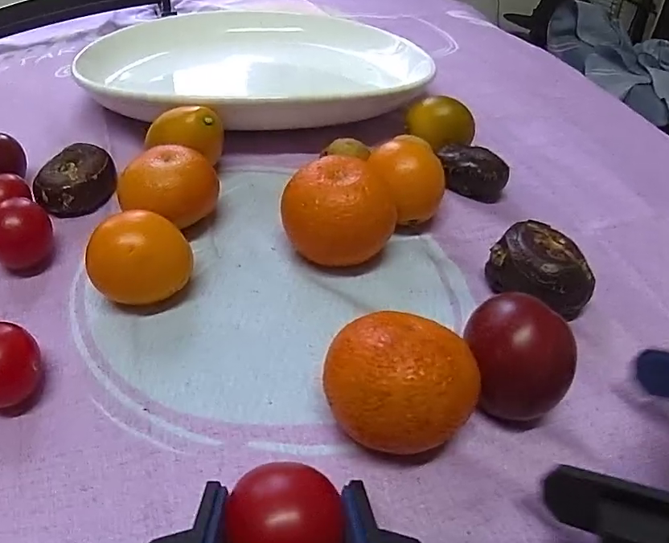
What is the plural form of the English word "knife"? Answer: The plural form of "knife" is "knives".
Estimate how far from the lens the small red tomato at pixel <283, 524> is. (Unit: m) Answer: 0.094 metres
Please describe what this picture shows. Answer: A gripper is positioned around a round red item in the foreground, with orange, red and dark brown produce scattered on a pinkish-purple tablecloth in front of a white oval dish.
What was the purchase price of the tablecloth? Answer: The photo cannot reveal its price.
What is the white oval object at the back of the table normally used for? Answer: Serving or holding food
Which is nearer to the camera, would you say: the surface at <115, 268> or the empty white oval dish at pixel <255, 67>? Answer: the surface at <115, 268>
